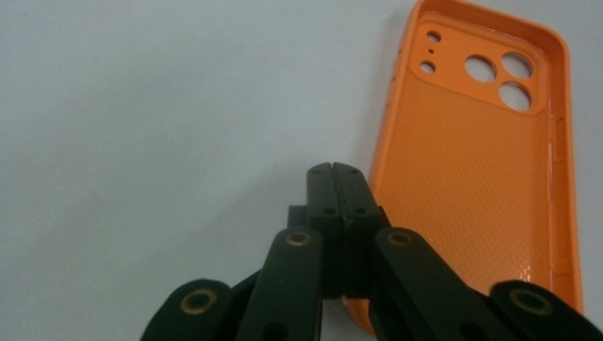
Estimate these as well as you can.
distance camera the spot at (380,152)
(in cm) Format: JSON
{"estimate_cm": 11.9}
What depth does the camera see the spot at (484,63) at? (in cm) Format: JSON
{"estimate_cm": 15.2}
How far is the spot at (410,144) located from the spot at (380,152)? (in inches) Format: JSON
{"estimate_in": 0.7}
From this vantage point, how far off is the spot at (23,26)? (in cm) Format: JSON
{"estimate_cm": 12.9}
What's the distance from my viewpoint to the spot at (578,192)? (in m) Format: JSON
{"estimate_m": 0.130}
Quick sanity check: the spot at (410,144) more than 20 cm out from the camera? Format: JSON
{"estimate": false}
